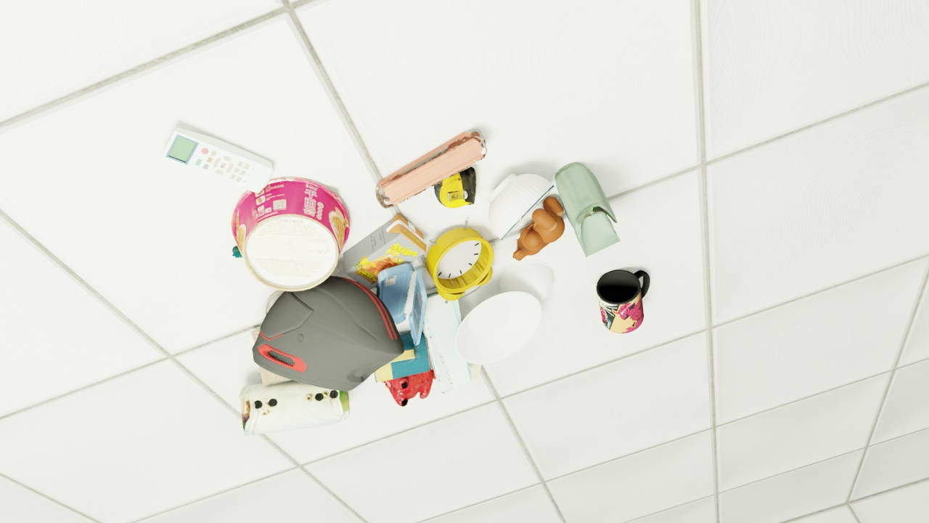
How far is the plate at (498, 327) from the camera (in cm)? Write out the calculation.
Edge pixels: (462, 357), (535, 297)
True size ≈ 17.4 cm
Size in the image = √((535 - 462)² + (357 - 297)²) = 94 px
Focal length ≈ 670 px
Distance from the camera = focal length × true size / size in the image = 670 × 17.4 / 94 = 124.0 cm
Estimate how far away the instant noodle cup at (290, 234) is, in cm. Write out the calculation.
Edge pixels: (231, 227), (350, 227)
True size ≈ 17.9 cm
Size in the image = 350 - 231 = 119 px
Distance from the camera = focal length × true size / size in the image = 670 × 17.9 / 119 = 100.8 cm
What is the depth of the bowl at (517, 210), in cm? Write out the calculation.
Edge pixels: (543, 177), (497, 238)
True size ≈ 11.9 cm
Size in the image = √((543 - 497)² + (238 - 177)²) = 76 px
Distance from the camera = focal length × true size / size in the image = 670 × 11.9 / 76 = 104.9 cm
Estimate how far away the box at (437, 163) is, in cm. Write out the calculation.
Edge pixels: (378, 199), (484, 139)
True size ≈ 18.3 cm
Size in the image = √((484 - 378)² + (199 - 139)²) = 122 px
Distance from the camera = focal length × true size / size in the image = 670 × 18.3 / 122 = 100.5 cm
